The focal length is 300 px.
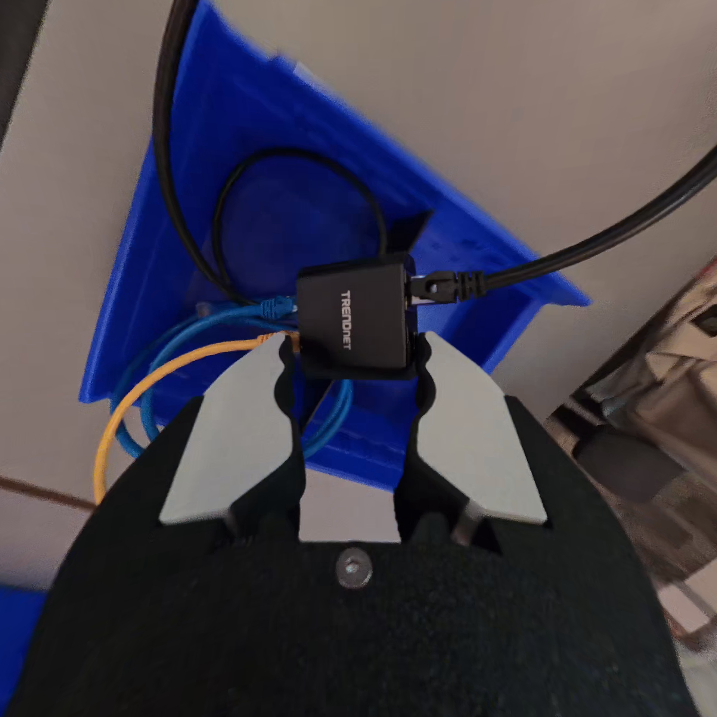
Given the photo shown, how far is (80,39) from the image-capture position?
19.0cm

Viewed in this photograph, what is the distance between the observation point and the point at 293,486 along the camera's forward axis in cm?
7.3

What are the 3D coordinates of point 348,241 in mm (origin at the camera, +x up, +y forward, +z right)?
(105, 268, -9)

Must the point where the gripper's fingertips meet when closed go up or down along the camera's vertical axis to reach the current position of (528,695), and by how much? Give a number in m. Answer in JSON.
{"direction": "down", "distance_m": 0.052}

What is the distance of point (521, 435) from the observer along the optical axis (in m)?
0.08

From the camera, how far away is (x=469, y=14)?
218 mm

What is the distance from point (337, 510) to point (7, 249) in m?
0.41

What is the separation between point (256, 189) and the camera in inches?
9.43

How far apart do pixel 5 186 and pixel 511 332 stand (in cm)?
40.9

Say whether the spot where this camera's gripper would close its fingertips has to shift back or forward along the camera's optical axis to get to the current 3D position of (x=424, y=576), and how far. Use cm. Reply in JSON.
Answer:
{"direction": "back", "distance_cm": 9.5}

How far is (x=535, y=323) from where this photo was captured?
34.0 centimetres

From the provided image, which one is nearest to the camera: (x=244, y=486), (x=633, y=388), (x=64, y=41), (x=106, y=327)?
(x=244, y=486)

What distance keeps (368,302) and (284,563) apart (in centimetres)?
9.9

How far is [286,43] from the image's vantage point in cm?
20.7

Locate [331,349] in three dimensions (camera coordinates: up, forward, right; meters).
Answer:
(0.004, 0.136, -0.012)

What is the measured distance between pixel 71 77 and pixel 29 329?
191 mm

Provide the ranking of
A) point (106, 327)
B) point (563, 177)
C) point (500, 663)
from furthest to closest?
1. point (563, 177)
2. point (106, 327)
3. point (500, 663)

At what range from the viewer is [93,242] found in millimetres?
236

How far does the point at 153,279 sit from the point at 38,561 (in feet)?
1.42

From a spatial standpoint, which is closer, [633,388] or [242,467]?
[242,467]

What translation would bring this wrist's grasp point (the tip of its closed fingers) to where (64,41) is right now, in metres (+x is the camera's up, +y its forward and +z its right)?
(0.189, 0.046, -0.183)

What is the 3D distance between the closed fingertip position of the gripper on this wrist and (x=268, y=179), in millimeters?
177

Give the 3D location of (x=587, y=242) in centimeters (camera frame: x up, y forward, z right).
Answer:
(4.2, 10.8, 8.2)

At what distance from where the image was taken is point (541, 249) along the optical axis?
30.4 centimetres

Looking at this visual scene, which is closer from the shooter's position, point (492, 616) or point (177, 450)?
point (492, 616)

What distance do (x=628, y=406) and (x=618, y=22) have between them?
18.57 inches

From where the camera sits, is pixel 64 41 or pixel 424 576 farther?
pixel 64 41
